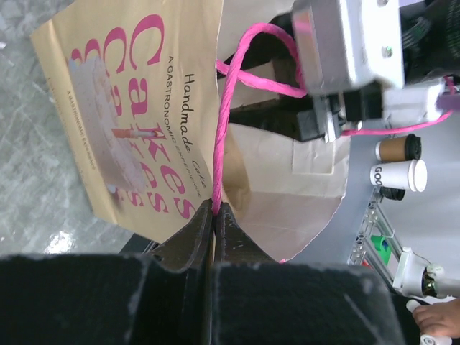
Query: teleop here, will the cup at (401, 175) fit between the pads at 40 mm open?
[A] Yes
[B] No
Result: B
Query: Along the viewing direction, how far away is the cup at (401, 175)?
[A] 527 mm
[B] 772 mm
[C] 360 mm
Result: B
